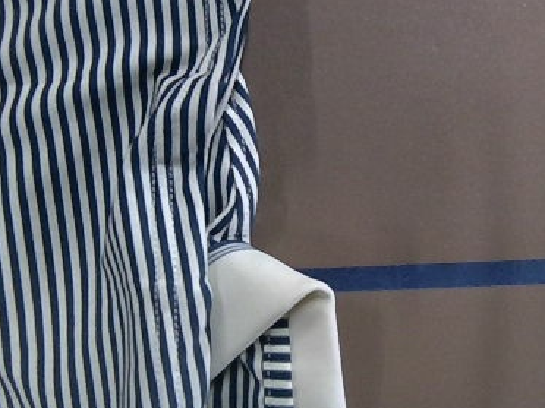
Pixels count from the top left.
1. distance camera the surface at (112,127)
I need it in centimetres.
27.1 centimetres
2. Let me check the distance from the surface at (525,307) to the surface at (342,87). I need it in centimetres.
11.2 centimetres
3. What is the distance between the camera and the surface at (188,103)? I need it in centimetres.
24.8 centimetres
